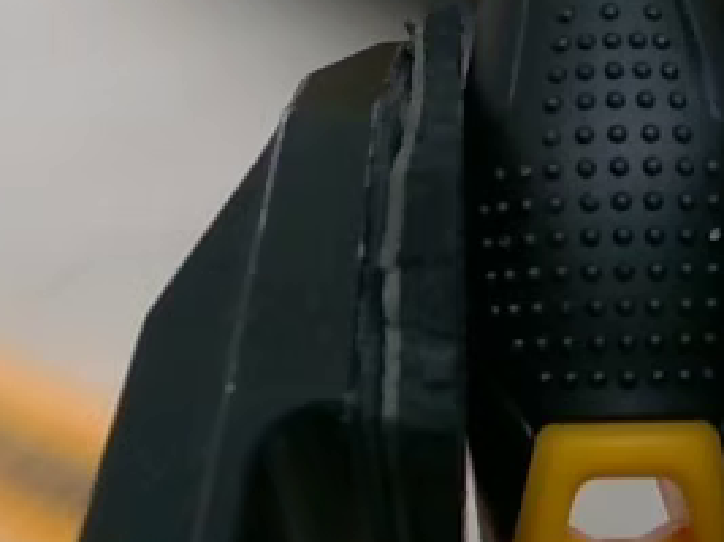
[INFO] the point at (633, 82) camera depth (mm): 74
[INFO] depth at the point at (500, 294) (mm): 73
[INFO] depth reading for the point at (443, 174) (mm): 66
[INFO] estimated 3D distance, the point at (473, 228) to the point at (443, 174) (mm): 10
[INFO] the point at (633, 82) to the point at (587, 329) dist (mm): 18
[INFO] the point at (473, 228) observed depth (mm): 75
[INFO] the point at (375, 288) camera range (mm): 61
